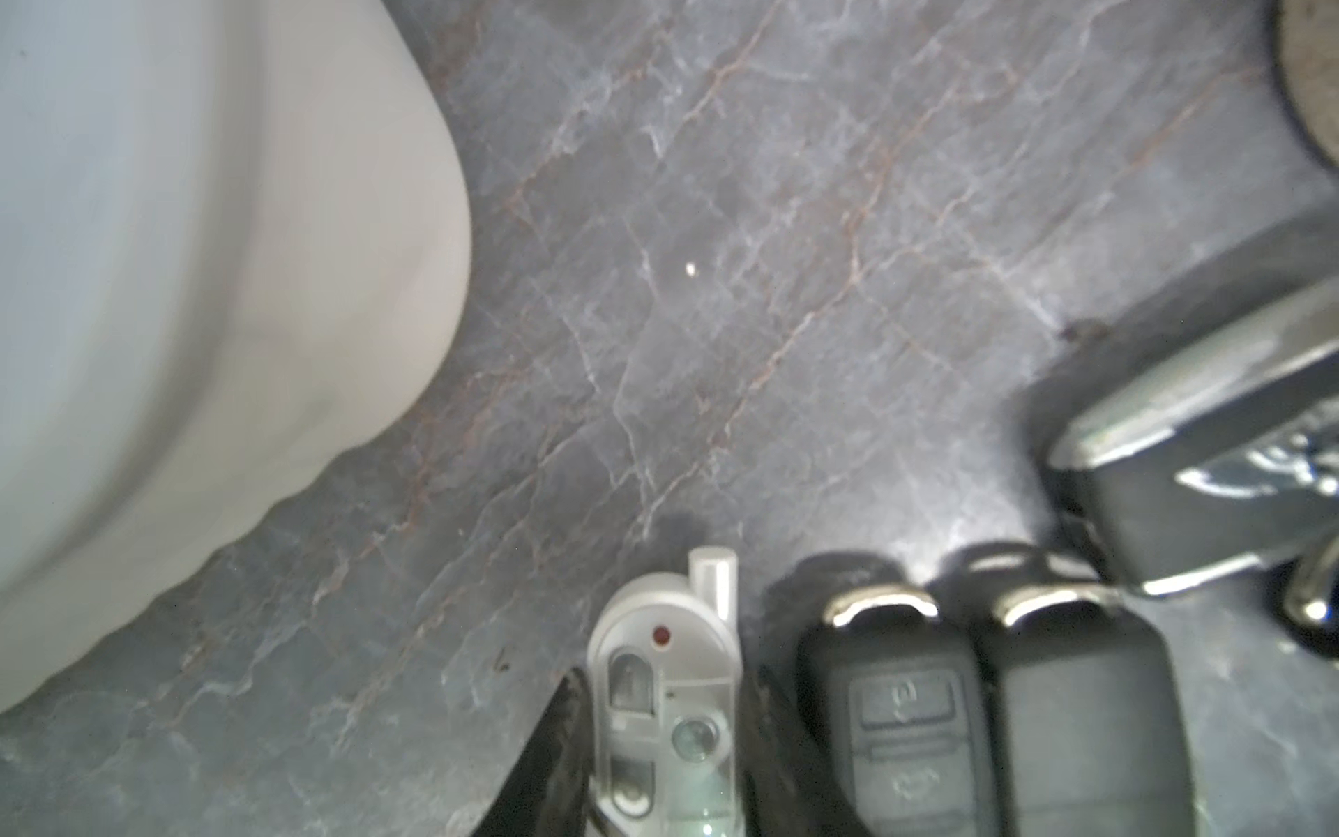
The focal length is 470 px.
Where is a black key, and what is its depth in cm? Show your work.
Location: (1085, 710)
Opposite edges: (992, 727), (1177, 702)
Size in pixels = √((1177 − 992)² + (727 − 702)²) = 187 px
Physical size ≈ 3.1 cm
Depth = focal length × physical size / size in pixels = 470 × 3.1 / 187 = 7.8 cm
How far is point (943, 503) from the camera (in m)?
0.094
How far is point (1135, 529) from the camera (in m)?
0.080
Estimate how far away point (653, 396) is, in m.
0.094
